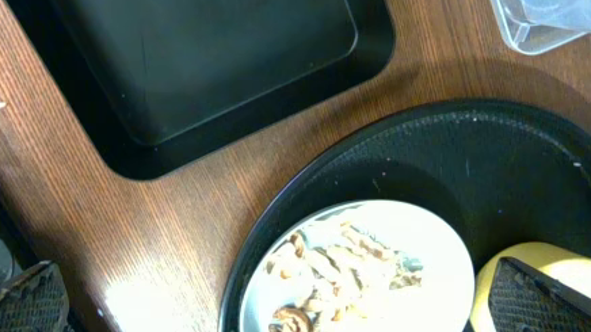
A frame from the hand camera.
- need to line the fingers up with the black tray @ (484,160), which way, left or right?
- right
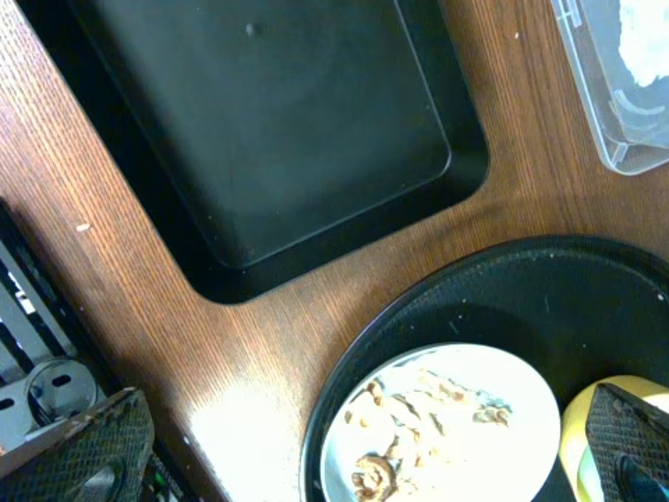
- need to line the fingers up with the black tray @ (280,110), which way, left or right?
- left
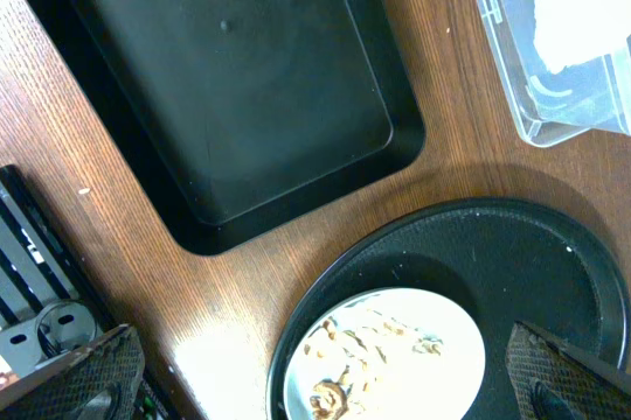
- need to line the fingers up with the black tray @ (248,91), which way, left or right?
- left
